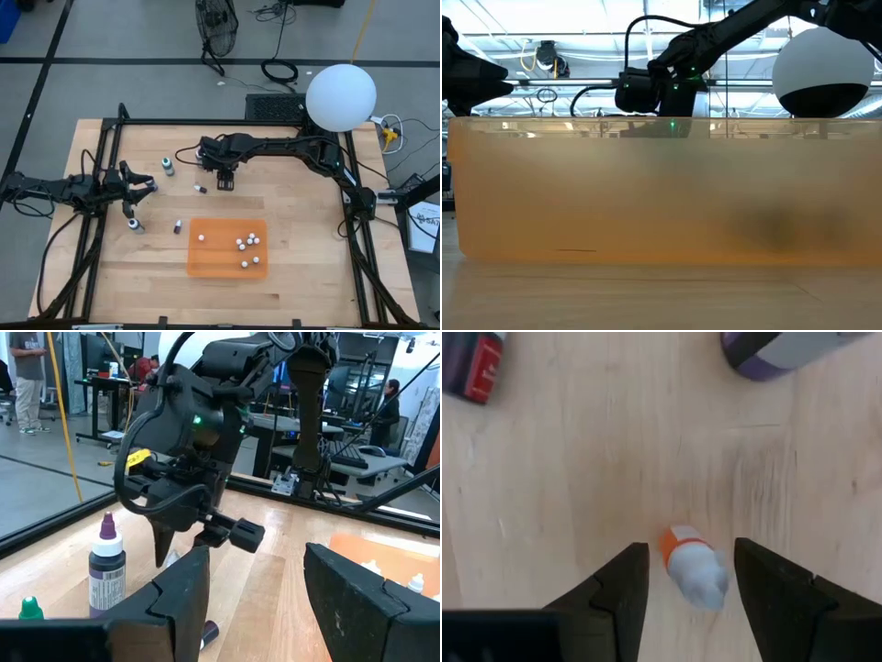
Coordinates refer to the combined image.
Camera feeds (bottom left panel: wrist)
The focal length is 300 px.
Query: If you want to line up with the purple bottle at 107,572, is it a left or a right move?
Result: left
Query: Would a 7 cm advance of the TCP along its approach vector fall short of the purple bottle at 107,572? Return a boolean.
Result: true
